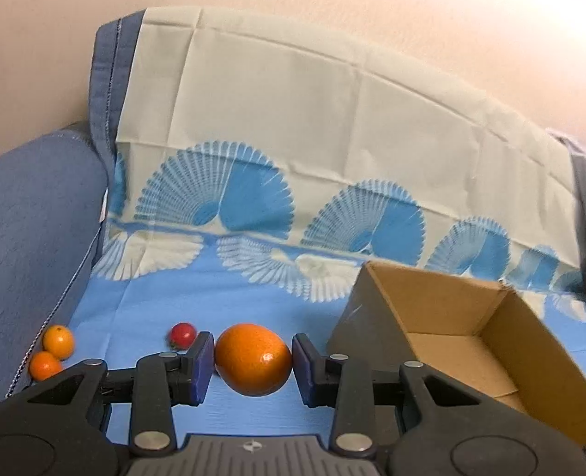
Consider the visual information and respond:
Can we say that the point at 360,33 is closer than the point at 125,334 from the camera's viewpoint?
No

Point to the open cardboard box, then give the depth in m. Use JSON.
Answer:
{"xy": [463, 314], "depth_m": 0.489}

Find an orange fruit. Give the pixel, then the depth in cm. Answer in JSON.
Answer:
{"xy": [253, 359], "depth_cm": 13.2}

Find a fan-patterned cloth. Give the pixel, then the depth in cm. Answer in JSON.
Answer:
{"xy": [311, 134], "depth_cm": 59.9}

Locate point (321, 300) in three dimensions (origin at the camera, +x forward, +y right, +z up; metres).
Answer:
(0.543, 0.046, -0.099)

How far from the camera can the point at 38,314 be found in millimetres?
282

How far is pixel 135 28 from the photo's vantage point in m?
0.478

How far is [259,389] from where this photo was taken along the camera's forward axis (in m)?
0.130

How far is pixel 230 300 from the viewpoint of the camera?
18.87 inches

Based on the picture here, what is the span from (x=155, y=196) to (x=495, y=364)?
2.074 ft

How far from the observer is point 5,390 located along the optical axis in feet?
0.669

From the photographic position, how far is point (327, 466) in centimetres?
5.2

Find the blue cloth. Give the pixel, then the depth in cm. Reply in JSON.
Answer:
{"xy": [135, 319], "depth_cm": 39.3}

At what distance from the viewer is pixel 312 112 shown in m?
0.590

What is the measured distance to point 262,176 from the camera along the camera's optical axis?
59.7 centimetres

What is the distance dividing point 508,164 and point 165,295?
0.815 meters

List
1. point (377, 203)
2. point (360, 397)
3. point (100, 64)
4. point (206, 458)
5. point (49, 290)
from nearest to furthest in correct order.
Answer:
1. point (206, 458)
2. point (360, 397)
3. point (49, 290)
4. point (100, 64)
5. point (377, 203)

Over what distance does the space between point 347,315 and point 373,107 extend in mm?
402

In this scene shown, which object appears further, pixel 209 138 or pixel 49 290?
pixel 209 138

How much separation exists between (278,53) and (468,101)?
1.435 feet

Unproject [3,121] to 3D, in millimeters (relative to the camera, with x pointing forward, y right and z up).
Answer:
(599, -714, 313)
